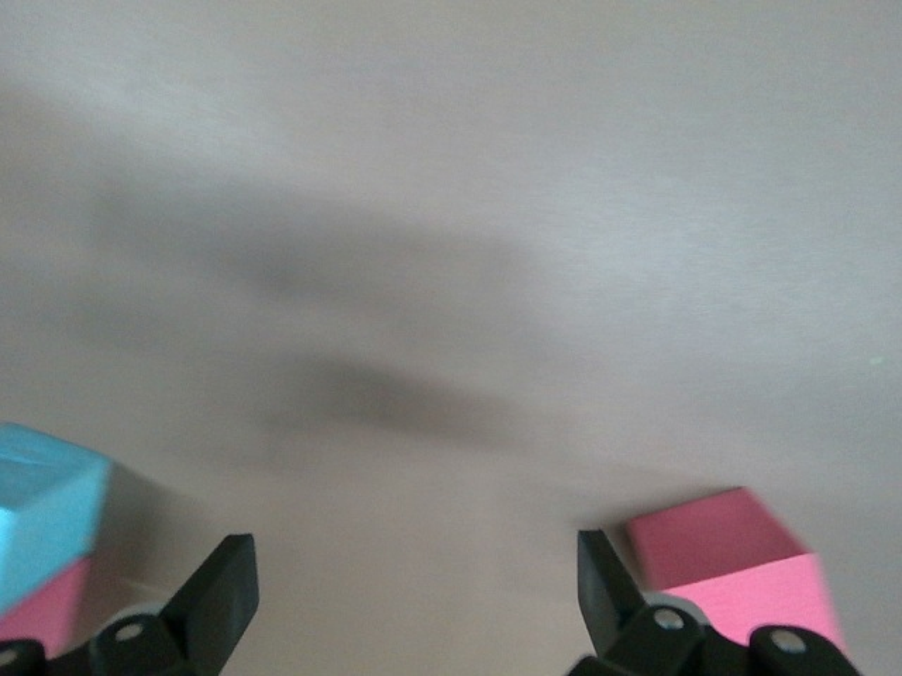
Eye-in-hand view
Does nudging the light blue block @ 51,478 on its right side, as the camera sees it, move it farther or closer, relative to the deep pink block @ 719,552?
Farther
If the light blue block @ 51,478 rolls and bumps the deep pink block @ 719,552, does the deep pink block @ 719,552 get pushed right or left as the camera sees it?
Right
